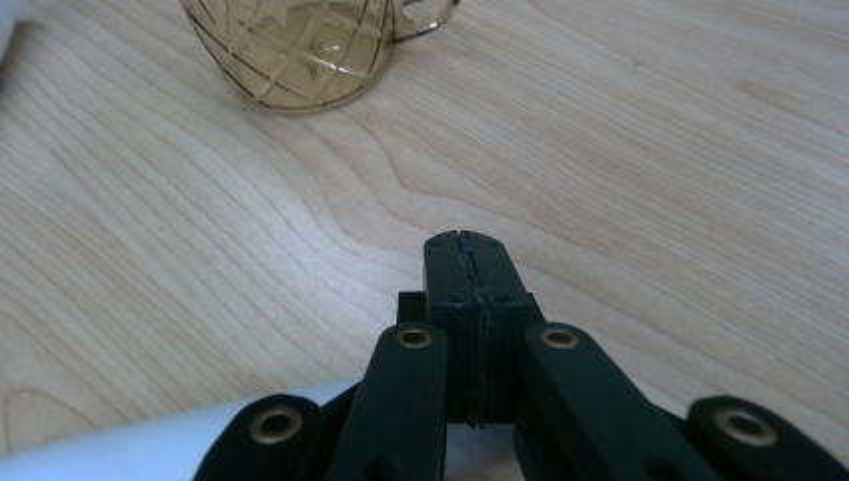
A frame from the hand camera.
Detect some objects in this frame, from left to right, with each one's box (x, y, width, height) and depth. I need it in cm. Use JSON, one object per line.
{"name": "white cylindrical object", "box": [0, 381, 513, 100], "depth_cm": 10.9}
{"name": "amber glass cup", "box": [180, 0, 279, 112], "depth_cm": 14.3}

